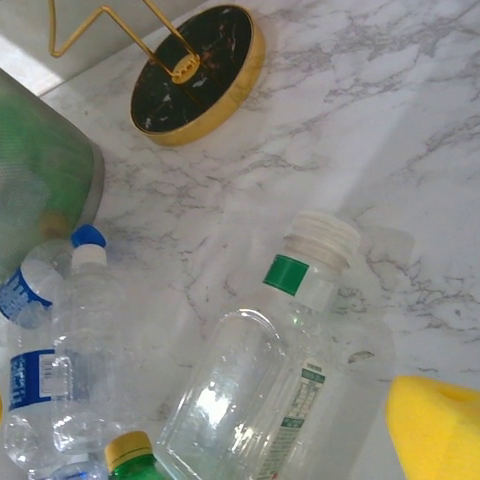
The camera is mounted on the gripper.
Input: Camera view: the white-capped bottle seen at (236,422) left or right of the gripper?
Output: right
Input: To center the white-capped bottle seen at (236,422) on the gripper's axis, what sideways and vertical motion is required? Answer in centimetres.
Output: right 2.1 cm / down 8.4 cm
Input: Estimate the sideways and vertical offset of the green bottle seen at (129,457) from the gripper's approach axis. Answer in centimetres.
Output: left 3.9 cm / down 14.7 cm
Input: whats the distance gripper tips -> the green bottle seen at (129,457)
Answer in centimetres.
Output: about 17.8 cm
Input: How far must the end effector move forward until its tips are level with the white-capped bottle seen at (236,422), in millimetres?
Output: about 65 mm
